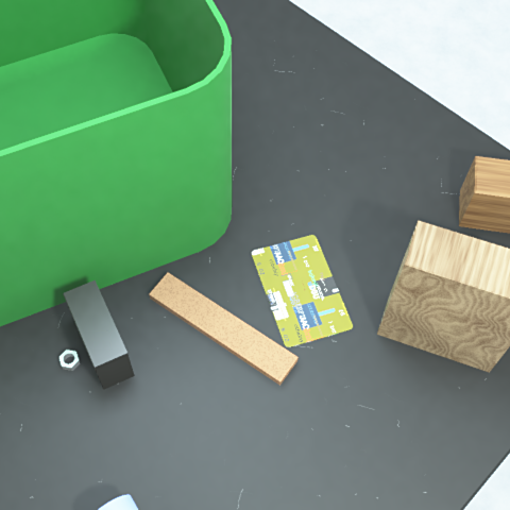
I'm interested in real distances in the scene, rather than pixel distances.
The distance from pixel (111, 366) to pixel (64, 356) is 5.3 cm.
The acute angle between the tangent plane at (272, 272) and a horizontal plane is 0 deg.
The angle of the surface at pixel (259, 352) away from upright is 90 deg.
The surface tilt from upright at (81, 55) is 90 deg.
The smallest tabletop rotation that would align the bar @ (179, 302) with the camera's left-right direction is 35 deg.
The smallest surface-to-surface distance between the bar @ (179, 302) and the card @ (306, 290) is 0.4 cm.
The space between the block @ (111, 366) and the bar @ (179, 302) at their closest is 3.5 cm.
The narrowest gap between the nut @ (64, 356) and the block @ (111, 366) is 0.7 cm.
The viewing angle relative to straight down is 29 deg.
